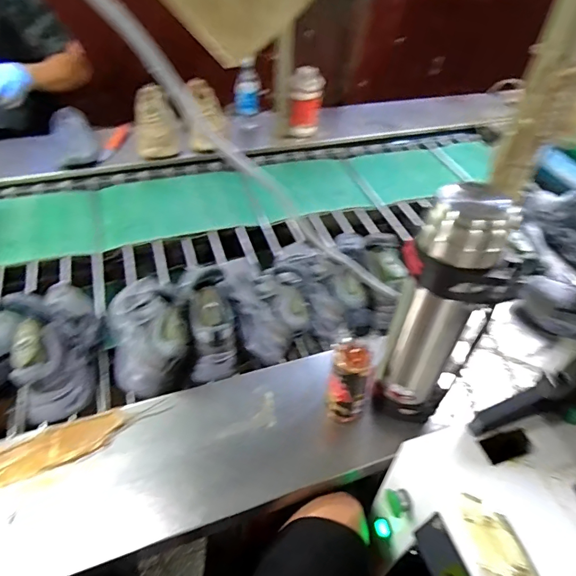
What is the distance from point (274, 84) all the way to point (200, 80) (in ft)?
0.713

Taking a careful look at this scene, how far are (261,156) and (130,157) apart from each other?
38.1 cm

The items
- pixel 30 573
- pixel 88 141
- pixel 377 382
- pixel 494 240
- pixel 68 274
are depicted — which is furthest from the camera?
pixel 88 141

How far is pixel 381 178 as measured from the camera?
4.615ft

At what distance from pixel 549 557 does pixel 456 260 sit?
366 mm

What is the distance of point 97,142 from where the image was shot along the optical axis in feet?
4.325

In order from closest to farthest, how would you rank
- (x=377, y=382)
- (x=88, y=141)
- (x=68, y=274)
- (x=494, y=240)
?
(x=494, y=240), (x=377, y=382), (x=68, y=274), (x=88, y=141)

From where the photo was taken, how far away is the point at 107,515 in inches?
23.35

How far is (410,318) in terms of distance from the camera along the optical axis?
1.951 feet

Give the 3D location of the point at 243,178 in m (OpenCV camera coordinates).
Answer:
(-0.127, -0.320, 1.321)

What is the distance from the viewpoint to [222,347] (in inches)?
30.66

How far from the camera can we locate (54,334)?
73.5 centimetres

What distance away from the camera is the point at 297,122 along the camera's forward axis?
1392mm

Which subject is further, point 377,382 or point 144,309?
point 144,309

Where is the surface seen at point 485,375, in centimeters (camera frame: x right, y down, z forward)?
(35.7, 15.9, 72.7)

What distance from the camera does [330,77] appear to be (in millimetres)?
1555

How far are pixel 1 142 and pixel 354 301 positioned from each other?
1.085 meters

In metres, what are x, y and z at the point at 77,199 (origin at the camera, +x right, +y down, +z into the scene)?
(-0.547, -0.225, 1.187)

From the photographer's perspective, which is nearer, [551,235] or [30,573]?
[30,573]

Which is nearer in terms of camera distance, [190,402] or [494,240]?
[494,240]

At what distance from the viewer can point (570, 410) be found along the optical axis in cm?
53.6

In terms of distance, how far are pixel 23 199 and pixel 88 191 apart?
0.149m

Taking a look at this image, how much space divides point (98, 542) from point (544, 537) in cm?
58.2
